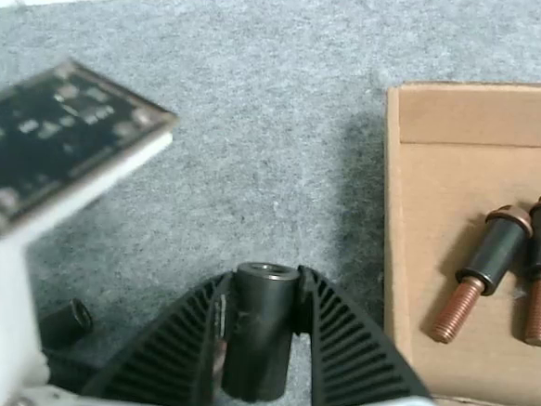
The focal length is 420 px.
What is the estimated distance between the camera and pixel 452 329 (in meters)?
0.167

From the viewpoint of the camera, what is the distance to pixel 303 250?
0.208 metres

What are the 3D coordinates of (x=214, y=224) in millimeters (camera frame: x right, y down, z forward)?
(-29, 11, 223)

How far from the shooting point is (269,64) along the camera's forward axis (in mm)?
305

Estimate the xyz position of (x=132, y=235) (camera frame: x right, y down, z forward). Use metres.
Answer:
(-0.073, 0.017, 0.224)

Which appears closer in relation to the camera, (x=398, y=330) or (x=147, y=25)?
(x=398, y=330)

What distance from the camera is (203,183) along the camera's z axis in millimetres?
242

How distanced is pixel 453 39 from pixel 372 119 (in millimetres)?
105

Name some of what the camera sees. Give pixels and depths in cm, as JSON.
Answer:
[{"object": "sleeve", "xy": [259, 342], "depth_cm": 11.8}]

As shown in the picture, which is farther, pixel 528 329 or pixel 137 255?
pixel 137 255

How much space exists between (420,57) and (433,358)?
0.211 meters

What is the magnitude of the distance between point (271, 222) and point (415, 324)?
0.281 ft

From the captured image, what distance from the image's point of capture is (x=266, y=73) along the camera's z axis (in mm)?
298

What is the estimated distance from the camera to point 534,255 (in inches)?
7.11

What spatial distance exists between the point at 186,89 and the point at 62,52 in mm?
121

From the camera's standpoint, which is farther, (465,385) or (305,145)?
(305,145)

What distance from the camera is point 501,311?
178 mm

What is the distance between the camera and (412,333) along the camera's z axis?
0.580ft
